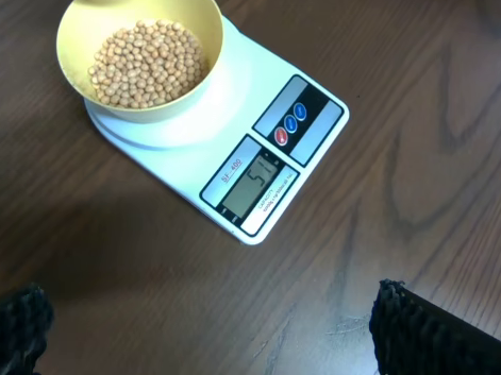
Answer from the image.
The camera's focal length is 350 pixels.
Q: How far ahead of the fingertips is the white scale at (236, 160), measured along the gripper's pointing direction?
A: 18.9 cm
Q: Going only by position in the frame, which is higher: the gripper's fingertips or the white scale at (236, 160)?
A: the white scale at (236, 160)
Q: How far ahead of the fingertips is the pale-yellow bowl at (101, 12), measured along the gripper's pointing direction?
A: 23.2 cm
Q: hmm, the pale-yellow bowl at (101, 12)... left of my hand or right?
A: left
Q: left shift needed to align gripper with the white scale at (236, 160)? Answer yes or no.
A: no
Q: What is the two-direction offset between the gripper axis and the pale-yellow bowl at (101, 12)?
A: left by 8.9 cm, up by 7.5 cm
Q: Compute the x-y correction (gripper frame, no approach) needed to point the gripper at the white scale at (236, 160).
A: right by 1.8 cm, down by 3.4 cm
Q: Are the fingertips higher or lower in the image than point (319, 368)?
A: higher
